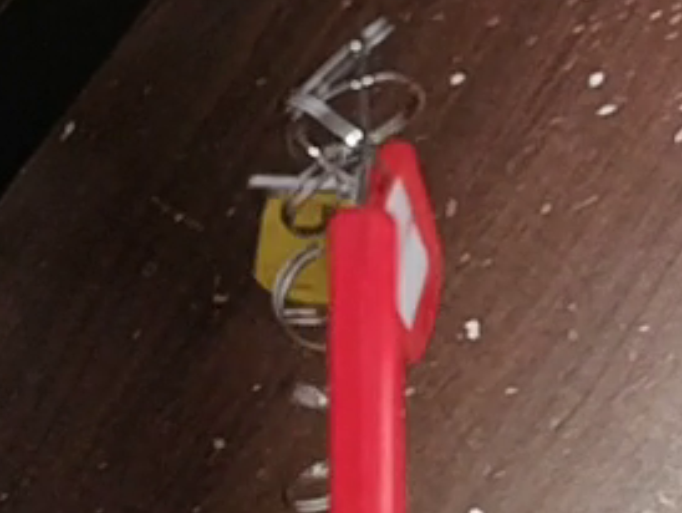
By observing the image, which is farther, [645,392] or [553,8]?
[553,8]

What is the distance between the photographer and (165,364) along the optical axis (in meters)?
0.226

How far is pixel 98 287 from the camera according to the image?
231mm

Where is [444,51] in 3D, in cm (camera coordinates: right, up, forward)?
(3.0, 6.0, 23.9)

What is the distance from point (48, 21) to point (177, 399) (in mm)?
105

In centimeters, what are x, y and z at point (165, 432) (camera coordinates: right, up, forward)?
(-4.8, -4.8, 22.2)

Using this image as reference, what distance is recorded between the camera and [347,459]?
64 millimetres

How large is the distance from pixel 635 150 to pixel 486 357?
74 mm

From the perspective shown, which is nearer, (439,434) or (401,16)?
(439,434)

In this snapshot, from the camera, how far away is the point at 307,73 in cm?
24.0

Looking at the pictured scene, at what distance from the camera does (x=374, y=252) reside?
67mm

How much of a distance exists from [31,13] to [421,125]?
4.41 inches

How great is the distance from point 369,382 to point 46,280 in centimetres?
18.9

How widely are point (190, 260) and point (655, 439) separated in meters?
0.138

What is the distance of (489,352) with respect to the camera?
222 mm

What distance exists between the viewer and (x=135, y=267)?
231mm

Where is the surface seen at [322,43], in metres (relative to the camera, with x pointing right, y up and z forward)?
(-0.006, 0.063, 0.241)

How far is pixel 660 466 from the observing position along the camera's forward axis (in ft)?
0.700

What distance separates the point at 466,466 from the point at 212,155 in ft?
0.366

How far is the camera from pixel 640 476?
0.213 m

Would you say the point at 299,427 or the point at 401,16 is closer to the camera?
the point at 299,427
